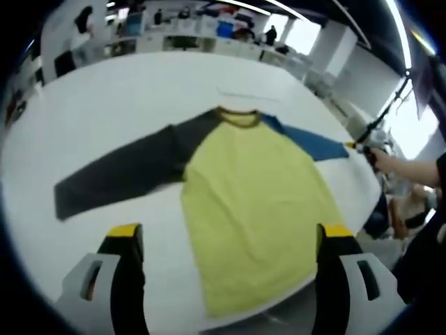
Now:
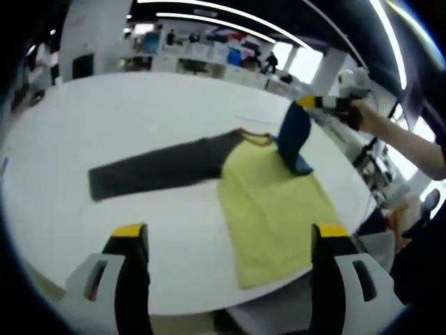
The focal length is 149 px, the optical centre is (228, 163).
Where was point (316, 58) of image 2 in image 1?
[314, 30]
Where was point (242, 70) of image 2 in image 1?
[234, 42]
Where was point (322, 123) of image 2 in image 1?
[322, 95]
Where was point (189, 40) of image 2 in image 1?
[178, 17]
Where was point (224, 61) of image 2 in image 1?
[213, 34]
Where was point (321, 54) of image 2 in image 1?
[319, 26]
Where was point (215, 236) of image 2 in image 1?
[178, 255]
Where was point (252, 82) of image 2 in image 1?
[245, 54]
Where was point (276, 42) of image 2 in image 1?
[270, 14]
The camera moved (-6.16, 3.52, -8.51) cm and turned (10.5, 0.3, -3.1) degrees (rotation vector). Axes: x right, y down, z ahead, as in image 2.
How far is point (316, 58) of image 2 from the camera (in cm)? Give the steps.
Same point in image 1: (314, 30)
Lens distortion: too large to triangulate
Estimated depth: about 353.7 cm
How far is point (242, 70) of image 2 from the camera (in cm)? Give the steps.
Same point in image 1: (234, 42)
Lens distortion: too large to triangulate
Estimated depth: about 210.4 cm
